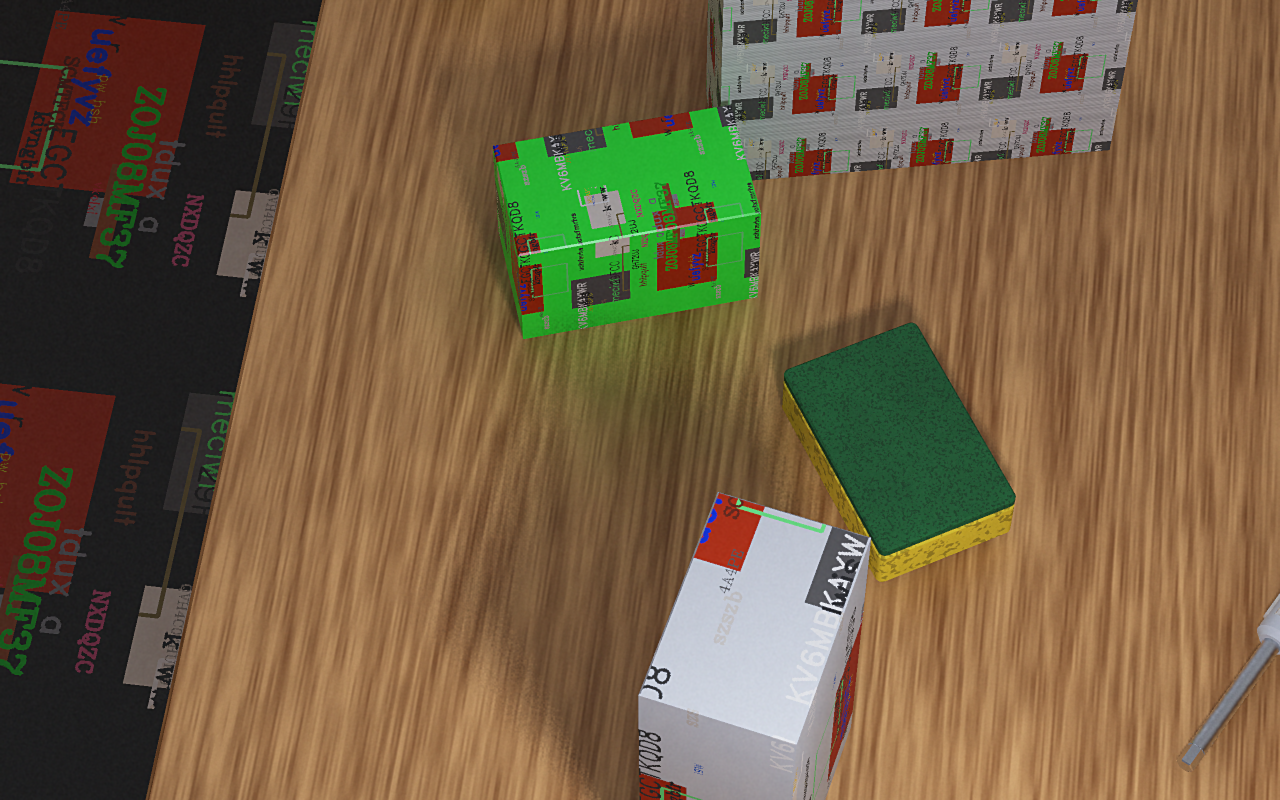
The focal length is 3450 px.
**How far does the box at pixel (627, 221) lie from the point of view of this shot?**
1.61 m.

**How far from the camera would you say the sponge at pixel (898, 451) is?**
1.59 m.

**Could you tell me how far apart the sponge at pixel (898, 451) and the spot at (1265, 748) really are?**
0.21 m.

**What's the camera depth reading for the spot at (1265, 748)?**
1.55 m.

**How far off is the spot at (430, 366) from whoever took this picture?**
1.65 m.

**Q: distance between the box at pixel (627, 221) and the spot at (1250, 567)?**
0.33 m.

